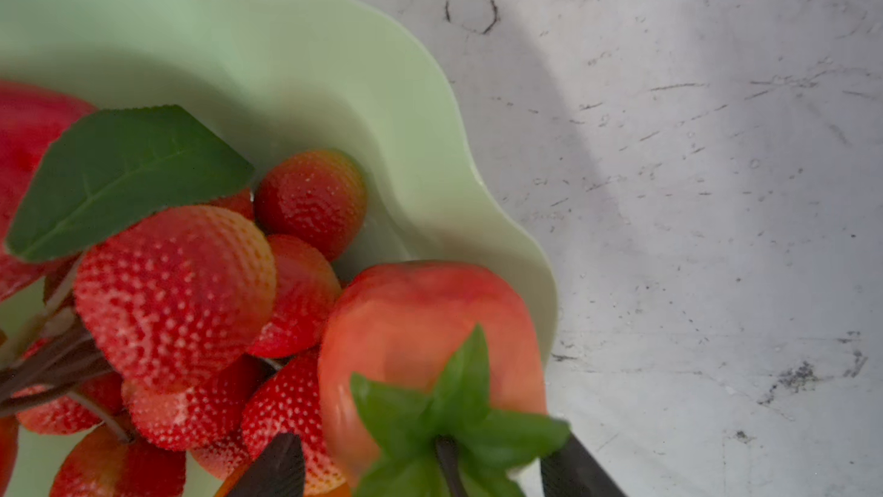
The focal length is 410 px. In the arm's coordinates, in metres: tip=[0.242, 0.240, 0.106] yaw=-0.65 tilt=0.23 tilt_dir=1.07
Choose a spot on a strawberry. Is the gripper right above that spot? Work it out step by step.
Strawberry: at (313, 193)
Where the gripper would land: (412, 452)
Offset right in the image ≈ -0.037 m
Offset up in the image ≈ 0.046 m
Image right, in the arm's axes = (cos(yaw), sin(yaw)) = (cos(-0.65), sin(-0.65)) = (0.796, -0.605)
Image up, in the arm's axes = (-sin(yaw), cos(yaw)) = (0.605, 0.796)
Move = offset right * image right + offset up * image up = -0.037 * (0.796, -0.605) + 0.046 * (0.605, 0.796) = (-0.002, 0.059) m
New position = tip + move = (0.242, 0.240) + (-0.002, 0.059) = (0.240, 0.299) m
Length of the move = sqrt((-0.002)^2 + 0.059^2) = 0.059 m
Lined up (within 0.02 m)? 0.059 >= 0.02, so no
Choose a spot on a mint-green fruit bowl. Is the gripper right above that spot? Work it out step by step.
Mint-green fruit bowl: at (87, 11)
Where the gripper would land: (412, 452)
Offset right in the image ≈ -0.088 m
Offset up in the image ≈ 0.096 m
Image right, in the arm's axes = (cos(yaw), sin(yaw)) = (cos(-0.65), sin(-0.65)) = (0.796, -0.605)
Image up, in the arm's axes = (-sin(yaw), cos(yaw)) = (0.605, 0.796)
Move = offset right * image right + offset up * image up = -0.088 * (0.796, -0.605) + 0.096 * (0.605, 0.796) = (-0.012, 0.130) m
New position = tip + move = (0.242, 0.240) + (-0.012, 0.130) = (0.230, 0.370) m
Length of the move = sqrt((-0.012)^2 + 0.130^2) = 0.131 m
Lined up (within 0.02 m)? 0.131 >= 0.02, so no
